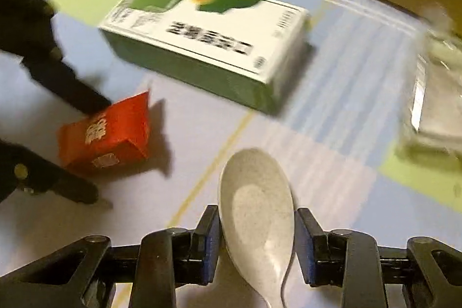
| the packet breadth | 3 centimetres |
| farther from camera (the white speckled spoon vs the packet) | the packet |
